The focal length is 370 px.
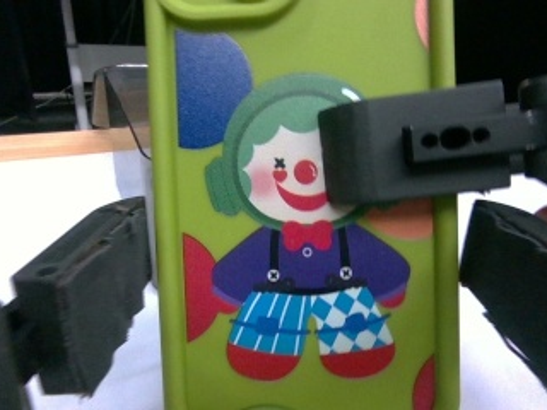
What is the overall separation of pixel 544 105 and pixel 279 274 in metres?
0.061

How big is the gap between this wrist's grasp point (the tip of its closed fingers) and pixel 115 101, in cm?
19.4

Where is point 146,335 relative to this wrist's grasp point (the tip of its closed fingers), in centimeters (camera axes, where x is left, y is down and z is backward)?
(8.3, 6.8, -10.0)

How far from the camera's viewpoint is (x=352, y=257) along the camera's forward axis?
0.084 m

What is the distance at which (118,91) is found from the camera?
0.818 feet

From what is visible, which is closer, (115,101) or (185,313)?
(185,313)

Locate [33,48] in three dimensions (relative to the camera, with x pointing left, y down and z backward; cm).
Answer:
(87.4, -56.9, -133.5)

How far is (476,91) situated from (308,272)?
51 mm

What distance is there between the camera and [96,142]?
40.8 cm

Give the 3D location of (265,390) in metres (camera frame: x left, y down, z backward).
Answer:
(0.002, 0.042, -0.084)

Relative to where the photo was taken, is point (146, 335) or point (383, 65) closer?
point (383, 65)

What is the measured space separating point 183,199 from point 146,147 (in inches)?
4.72

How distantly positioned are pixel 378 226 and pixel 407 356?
1.20 inches

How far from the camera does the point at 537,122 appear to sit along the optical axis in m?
0.068

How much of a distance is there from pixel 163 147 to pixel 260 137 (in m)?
0.023

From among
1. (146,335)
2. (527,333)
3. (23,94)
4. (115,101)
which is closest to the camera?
(527,333)

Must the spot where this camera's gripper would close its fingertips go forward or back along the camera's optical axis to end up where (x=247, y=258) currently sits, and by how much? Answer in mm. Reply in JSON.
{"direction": "back", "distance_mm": 29}

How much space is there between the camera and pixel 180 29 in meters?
0.087

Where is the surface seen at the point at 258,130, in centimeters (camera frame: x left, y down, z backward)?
(0.3, -1.7, -8.6)

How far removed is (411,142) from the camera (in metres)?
0.072

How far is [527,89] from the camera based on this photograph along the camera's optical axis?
0.071 meters

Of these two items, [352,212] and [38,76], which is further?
[38,76]

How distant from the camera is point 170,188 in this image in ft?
0.279

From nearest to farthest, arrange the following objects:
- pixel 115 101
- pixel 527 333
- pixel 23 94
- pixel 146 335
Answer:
pixel 527 333 < pixel 146 335 < pixel 115 101 < pixel 23 94

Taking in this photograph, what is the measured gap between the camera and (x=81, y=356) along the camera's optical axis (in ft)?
0.204

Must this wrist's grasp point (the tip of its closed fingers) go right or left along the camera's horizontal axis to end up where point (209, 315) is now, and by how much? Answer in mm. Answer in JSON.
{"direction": "left", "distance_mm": 24}

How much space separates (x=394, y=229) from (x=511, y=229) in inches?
0.90
